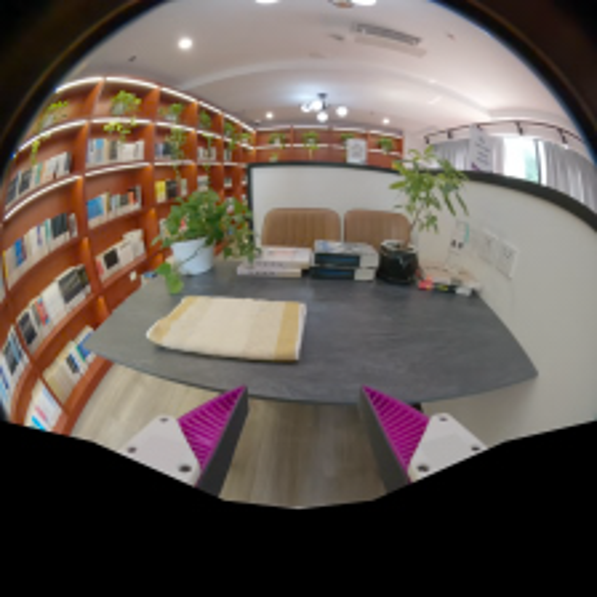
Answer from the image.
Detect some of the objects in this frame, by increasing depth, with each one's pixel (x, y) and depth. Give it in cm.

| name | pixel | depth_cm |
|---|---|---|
| folded beige towel | [238, 329] | 48.0 |
| green plant | [203, 217] | 66.1 |
| black plant pot | [398, 265] | 67.7 |
| book | [334, 254] | 70.5 |
| book | [323, 273] | 73.2 |
| white plant pot | [195, 257] | 73.8 |
| book | [246, 270] | 75.1 |
| brown chair | [294, 227] | 119.0 |
| brown chair | [371, 227] | 124.5 |
| green plant | [206, 121] | 215.5 |
| green plant | [385, 145] | 390.7 |
| green plant | [310, 139] | 408.4 |

